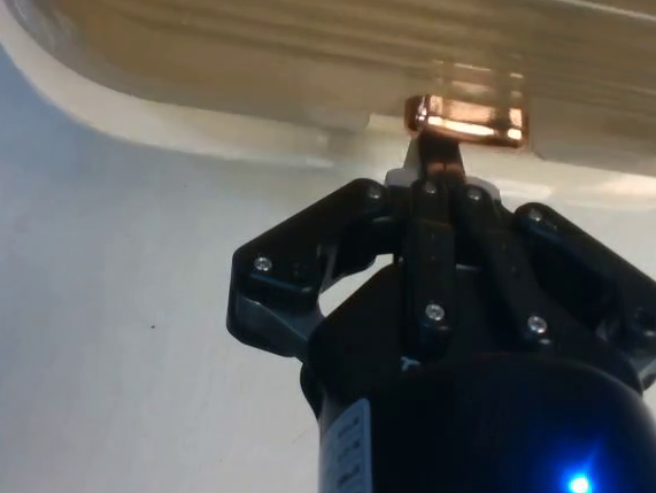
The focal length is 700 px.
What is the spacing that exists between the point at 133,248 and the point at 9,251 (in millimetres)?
76

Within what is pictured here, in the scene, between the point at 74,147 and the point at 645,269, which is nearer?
the point at 74,147

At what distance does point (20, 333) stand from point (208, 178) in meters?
0.16

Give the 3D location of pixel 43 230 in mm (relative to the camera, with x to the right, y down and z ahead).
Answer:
(-183, -10, 452)

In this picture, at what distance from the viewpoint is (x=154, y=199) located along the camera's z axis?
0.46m

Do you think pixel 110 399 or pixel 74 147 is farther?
pixel 110 399

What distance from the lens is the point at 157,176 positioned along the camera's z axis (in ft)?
1.49

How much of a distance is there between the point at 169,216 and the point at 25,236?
0.09 m

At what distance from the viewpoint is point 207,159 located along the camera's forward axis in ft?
1.50

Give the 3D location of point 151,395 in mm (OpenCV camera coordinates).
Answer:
(-124, 105, 490)

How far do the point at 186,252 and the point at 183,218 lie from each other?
23mm

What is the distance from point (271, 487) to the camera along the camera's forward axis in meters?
0.52

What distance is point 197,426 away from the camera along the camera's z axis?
0.50 meters

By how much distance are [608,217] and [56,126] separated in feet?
1.26

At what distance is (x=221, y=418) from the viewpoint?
503 millimetres

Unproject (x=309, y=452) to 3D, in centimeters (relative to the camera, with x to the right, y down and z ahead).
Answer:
(-1.4, 15.5, 52.2)

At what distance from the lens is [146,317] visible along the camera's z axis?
0.48m

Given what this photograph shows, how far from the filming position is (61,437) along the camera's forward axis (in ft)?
1.60

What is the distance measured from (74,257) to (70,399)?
0.330ft

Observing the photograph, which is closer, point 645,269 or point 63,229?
point 63,229

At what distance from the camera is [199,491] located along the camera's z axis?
51.4 centimetres
